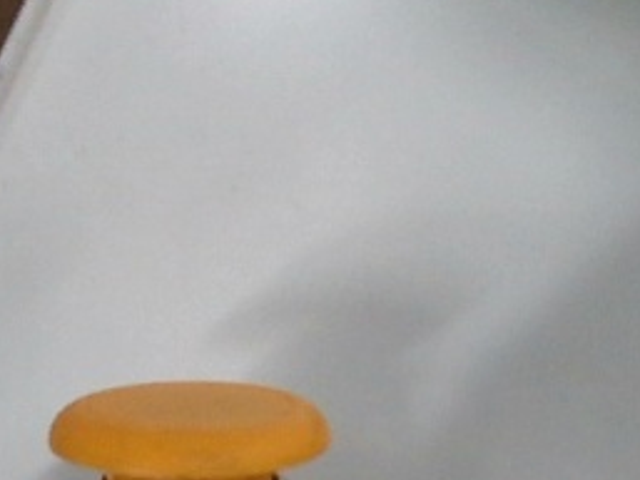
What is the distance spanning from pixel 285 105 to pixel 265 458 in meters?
0.07

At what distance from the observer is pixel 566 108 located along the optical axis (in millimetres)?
179

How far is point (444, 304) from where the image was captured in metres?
0.18

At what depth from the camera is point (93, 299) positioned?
17.0cm

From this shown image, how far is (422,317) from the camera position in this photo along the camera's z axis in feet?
0.58

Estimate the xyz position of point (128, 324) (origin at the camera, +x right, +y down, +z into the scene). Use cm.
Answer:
(-3.4, 1.5, 17.1)

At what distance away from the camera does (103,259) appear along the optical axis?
6.69 inches

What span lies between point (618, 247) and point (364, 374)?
5.2 cm

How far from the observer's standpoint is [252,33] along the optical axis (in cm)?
17.2

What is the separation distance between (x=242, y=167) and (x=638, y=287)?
0.249 ft

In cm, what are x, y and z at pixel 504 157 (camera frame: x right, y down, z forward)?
(3.3, -1.4, 17.8)

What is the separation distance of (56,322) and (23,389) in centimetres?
1.4

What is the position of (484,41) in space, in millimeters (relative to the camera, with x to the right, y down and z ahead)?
(28, -34, 177)

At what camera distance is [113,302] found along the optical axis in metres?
0.17

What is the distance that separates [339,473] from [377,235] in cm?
4.5

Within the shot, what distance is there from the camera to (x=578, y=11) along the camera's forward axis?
0.585 feet

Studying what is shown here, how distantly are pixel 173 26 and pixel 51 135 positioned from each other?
0.03 m

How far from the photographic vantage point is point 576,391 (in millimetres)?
181
